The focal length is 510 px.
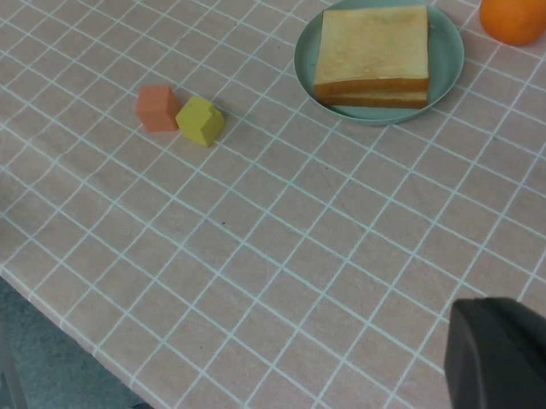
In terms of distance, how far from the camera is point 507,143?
0.53 metres

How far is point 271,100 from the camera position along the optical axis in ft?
1.95

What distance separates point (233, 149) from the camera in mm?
570

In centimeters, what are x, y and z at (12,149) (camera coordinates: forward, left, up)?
(61.2, 30.4, 6.4)

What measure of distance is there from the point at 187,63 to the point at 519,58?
0.38 meters

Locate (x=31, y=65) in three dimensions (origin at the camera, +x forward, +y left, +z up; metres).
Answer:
(0.675, 0.310, 0.179)

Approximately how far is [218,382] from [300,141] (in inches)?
10.36

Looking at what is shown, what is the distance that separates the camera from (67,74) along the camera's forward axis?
2.159 ft

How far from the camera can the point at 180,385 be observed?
1.503ft

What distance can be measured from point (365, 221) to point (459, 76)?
0.21 meters

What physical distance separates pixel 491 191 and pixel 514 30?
188 mm

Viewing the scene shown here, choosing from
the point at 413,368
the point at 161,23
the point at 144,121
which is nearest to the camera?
the point at 413,368

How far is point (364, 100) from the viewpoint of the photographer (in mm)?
555

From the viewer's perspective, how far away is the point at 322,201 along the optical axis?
0.52 meters

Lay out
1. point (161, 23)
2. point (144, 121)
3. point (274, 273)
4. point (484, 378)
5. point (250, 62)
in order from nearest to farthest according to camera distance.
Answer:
1. point (484, 378)
2. point (274, 273)
3. point (144, 121)
4. point (250, 62)
5. point (161, 23)

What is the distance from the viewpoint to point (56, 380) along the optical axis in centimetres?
125.0

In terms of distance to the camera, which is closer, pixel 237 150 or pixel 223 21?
pixel 237 150

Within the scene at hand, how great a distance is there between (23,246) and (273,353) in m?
0.29

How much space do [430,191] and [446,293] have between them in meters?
0.11

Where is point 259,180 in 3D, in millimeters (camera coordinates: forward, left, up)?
(546, 14, 25)

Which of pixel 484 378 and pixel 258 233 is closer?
pixel 484 378

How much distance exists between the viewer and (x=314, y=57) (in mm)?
613

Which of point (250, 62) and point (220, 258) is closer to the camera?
point (220, 258)
